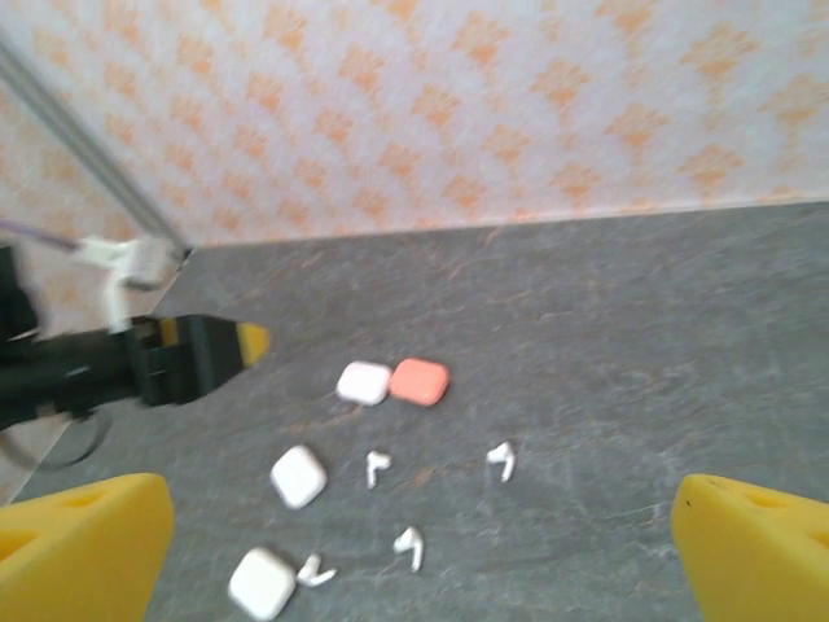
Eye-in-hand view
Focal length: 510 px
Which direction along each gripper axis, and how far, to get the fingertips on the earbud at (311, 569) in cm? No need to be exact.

left 9 centimetres / down 32 centimetres / forward 22 centimetres

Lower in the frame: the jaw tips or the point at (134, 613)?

the point at (134, 613)

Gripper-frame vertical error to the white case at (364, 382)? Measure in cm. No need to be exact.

down 23 centimetres

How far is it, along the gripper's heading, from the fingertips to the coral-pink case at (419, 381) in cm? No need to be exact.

36 centimetres

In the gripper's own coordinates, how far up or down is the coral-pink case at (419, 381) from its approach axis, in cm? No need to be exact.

down 22 centimetres

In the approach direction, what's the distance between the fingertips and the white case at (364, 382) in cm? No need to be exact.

38 centimetres

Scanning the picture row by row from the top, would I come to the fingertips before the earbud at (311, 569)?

yes

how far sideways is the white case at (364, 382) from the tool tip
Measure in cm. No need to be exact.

left 6 centimetres

